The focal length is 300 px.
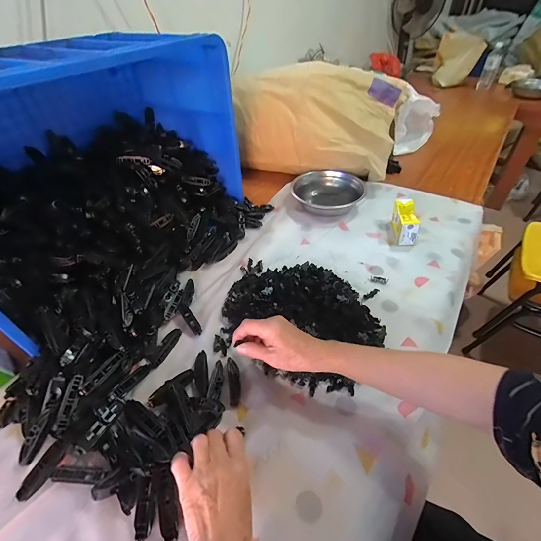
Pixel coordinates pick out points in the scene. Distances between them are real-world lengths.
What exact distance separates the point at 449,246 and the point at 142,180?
74.4 cm

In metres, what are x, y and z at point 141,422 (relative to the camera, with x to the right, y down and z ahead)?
(-0.182, 0.214, 0.419)

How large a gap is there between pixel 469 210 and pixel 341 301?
1.623 ft

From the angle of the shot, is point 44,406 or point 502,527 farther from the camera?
point 502,527

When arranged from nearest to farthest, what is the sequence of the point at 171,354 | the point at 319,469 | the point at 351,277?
1. the point at 319,469
2. the point at 171,354
3. the point at 351,277

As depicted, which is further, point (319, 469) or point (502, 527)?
point (502, 527)

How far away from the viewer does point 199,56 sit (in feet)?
2.085

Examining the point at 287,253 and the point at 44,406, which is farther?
the point at 287,253

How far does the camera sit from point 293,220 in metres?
0.804

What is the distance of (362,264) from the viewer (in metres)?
0.674

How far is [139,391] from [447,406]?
44.1 cm

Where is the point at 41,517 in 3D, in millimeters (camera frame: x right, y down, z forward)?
(-283, 304, 366)

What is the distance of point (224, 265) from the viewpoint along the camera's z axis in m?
0.692

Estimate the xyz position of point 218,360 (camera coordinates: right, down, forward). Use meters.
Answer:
(-0.091, 0.157, 0.521)

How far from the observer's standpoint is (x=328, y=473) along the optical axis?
1.244 feet

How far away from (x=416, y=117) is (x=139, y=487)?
137.7 centimetres

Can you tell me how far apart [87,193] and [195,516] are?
60.1 centimetres

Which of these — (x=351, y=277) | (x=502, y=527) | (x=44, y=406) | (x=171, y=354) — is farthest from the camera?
(x=502, y=527)

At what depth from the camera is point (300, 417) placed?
42.8 centimetres

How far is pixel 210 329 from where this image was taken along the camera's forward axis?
0.562 metres

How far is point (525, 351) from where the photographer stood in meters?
0.956

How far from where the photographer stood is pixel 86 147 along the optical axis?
728mm

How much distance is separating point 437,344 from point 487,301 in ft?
3.275
